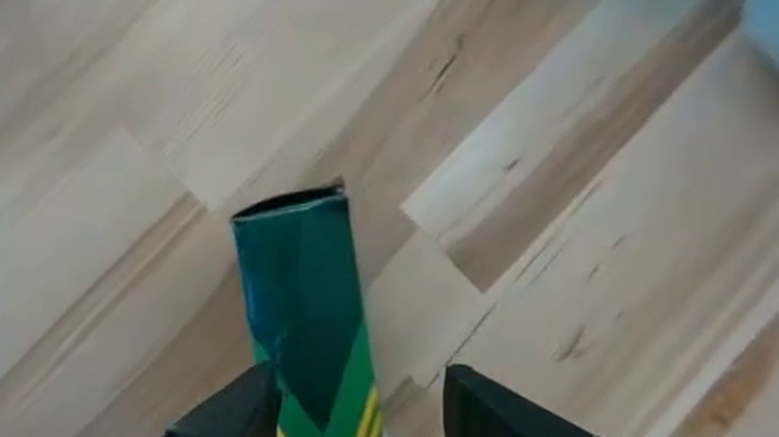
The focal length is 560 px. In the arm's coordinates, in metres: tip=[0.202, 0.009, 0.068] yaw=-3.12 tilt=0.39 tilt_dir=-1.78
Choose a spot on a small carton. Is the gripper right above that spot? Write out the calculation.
Small carton: at (307, 369)
Spot straight below the gripper: (342, 371)
Gap right in the image ~ -0.010 m
Gap up in the image ~ 0.001 m
Image right, in the arm's axes = (cos(yaw), sin(yaw)) = (cos(-3.12), sin(-3.12)) = (-1.000, -0.022)
Image up, in the arm's axes = (-sin(yaw), cos(yaw)) = (0.022, -1.000)
Move = gap right * image right + gap up * image up = -0.010 * (-1.000, -0.022) + 0.001 * (0.022, -1.000) = (0.010, -0.001) m
Goal = tip + move = (0.202, 0.009) + (0.010, -0.001) = (0.212, 0.008) m
Length of the move = sqrt(0.010**2 + (-0.001)**2) = 0.010 m
Lined up (within 0.02 m)? 0.010 < 0.02, so yes
